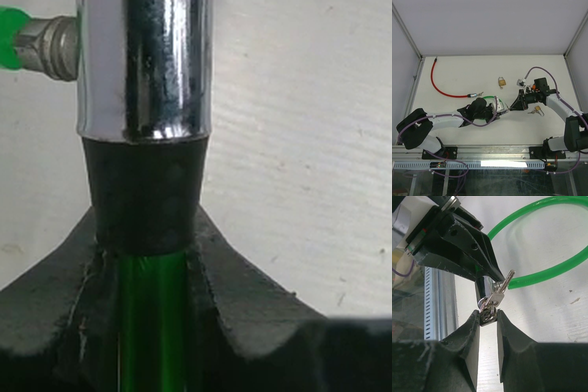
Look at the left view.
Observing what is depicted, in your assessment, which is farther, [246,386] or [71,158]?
[71,158]

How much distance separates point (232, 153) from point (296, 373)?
6.90 inches

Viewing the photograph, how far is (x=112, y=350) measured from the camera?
0.320 feet

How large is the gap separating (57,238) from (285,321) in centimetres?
13.9

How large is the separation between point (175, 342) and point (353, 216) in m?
0.12

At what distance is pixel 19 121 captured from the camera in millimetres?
207

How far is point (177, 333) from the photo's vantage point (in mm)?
104

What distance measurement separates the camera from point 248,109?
0.699 ft

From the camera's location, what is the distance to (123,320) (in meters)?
0.10

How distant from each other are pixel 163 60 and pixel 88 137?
0.02m

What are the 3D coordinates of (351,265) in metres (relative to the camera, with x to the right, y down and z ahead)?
(0.051, 0.022, 0.212)

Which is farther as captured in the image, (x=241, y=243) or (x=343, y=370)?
(x=241, y=243)

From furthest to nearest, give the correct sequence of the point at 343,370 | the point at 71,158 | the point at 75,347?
the point at 71,158, the point at 75,347, the point at 343,370

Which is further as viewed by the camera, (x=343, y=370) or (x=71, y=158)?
(x=71, y=158)

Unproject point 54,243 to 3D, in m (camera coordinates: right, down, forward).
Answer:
(-0.047, 0.016, 0.205)

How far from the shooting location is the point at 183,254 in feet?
0.34

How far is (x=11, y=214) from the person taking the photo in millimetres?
205

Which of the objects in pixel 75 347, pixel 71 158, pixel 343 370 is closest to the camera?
pixel 343 370

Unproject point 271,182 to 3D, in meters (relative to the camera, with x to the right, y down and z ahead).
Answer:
(0.025, -0.005, 0.212)

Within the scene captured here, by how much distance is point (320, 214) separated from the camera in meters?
0.21

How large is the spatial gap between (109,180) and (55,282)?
0.060ft

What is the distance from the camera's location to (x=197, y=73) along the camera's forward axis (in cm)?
9.6

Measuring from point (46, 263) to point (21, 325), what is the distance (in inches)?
1.02
